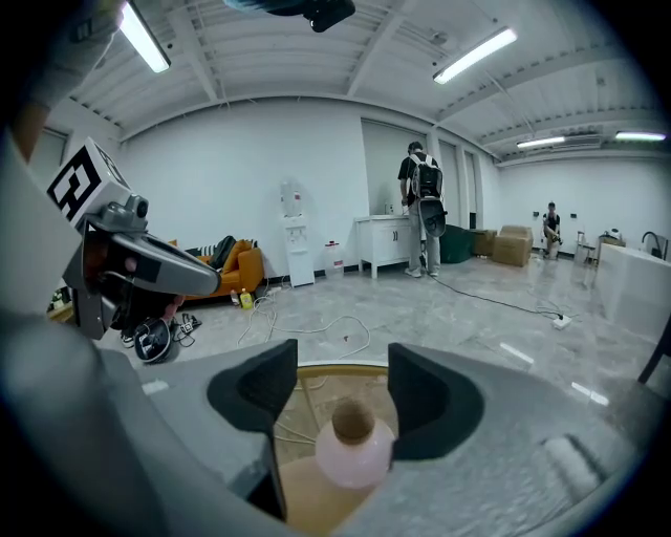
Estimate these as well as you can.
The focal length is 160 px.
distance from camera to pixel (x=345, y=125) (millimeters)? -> Roughly 2014 millimeters.
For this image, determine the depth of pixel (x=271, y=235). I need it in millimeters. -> Approximately 2035 millimeters.
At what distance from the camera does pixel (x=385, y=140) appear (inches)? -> 92.9 inches from the camera.
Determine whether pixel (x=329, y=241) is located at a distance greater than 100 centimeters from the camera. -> Yes.
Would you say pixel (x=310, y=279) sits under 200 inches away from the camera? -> Yes.
